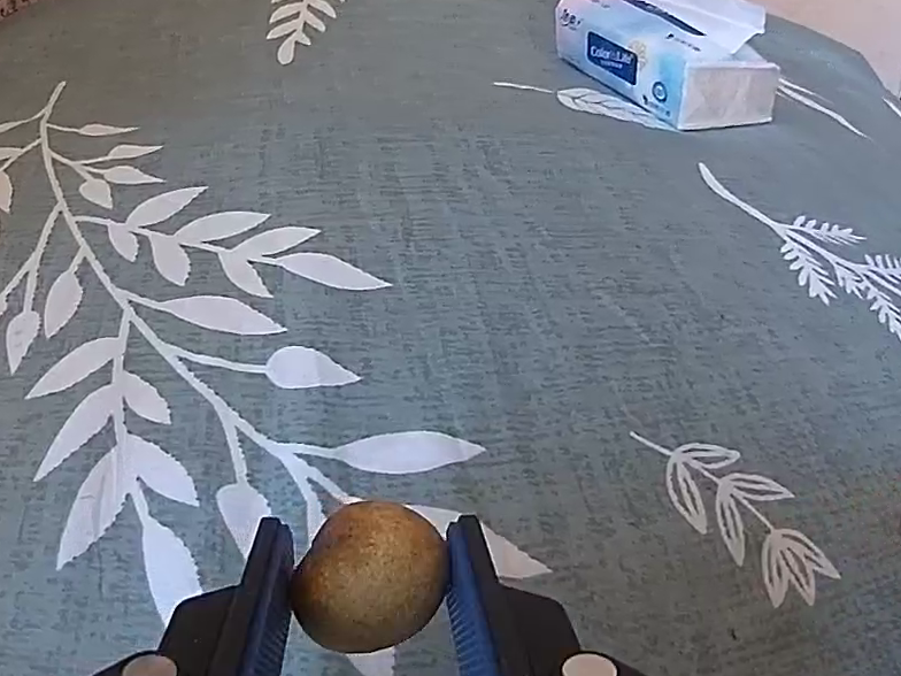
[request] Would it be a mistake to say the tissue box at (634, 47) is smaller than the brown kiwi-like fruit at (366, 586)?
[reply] yes
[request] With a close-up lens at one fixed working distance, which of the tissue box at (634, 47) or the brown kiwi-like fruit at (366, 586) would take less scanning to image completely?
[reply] the brown kiwi-like fruit
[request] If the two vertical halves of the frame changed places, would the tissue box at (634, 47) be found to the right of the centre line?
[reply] no
